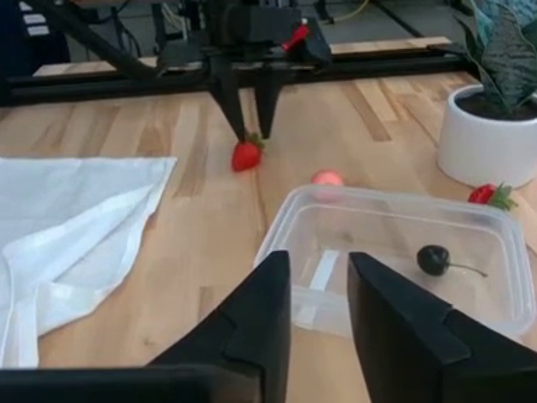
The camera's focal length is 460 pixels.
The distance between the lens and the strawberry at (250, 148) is 0.492 m.
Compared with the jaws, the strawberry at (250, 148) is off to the left.
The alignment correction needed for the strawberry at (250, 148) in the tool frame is 0.050 m to the left and 0.071 m down.
